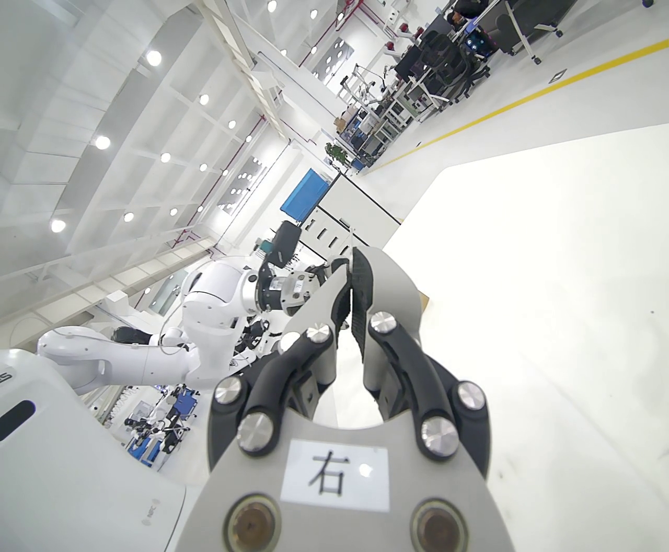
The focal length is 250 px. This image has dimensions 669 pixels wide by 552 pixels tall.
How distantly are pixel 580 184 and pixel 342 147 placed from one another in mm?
6036

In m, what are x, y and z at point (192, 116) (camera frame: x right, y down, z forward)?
(-2.646, -2.598, 4.207)

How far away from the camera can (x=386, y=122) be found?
5.338 metres

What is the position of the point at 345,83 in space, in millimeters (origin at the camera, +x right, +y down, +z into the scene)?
(97, -4261, 5781)

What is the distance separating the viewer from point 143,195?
4.343 metres

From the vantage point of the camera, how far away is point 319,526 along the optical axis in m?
0.043

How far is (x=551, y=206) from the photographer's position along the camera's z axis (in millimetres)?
317

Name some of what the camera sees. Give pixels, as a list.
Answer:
- thin key (352,236)

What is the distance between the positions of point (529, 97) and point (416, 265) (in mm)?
2641

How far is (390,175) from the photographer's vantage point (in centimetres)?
449.5

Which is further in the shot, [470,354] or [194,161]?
[194,161]

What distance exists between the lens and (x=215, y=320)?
0.420 m

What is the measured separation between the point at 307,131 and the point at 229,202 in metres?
2.584

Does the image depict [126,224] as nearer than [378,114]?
Yes

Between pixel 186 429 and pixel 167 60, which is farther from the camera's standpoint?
pixel 186 429

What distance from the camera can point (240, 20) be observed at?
3.668 meters

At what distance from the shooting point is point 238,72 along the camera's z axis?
4.524 metres

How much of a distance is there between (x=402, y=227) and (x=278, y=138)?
6.347 meters
